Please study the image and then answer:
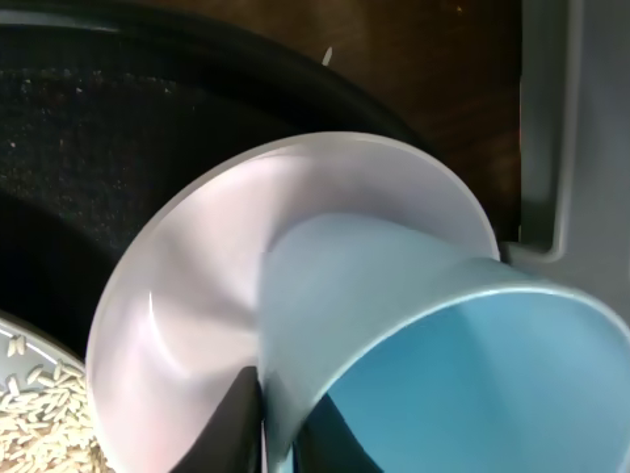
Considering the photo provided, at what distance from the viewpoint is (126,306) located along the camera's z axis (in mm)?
123

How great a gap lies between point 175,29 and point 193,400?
118 millimetres

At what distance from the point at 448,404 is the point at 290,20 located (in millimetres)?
128

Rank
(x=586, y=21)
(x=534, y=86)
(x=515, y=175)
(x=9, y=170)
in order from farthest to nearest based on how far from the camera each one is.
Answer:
(x=515, y=175) → (x=534, y=86) → (x=586, y=21) → (x=9, y=170)

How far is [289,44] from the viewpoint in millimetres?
141

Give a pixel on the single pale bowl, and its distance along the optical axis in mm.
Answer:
[175, 315], 139 mm

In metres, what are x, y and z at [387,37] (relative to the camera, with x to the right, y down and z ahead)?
(0.026, -0.071, 0.154)

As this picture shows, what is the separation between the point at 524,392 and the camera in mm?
114

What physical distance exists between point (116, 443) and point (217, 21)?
125 mm

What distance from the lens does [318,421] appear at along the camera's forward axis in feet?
0.223

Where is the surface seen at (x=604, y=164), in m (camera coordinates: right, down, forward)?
(0.094, -0.023, 0.145)

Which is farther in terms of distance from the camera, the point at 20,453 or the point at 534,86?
the point at 534,86

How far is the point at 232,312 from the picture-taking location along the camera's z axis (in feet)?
0.487

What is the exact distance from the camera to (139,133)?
12.7 centimetres

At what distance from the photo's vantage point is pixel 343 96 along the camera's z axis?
14.0 centimetres

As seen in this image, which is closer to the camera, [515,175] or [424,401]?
[424,401]

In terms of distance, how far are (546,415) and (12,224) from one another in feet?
0.509

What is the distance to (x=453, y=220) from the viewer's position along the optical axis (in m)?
0.137
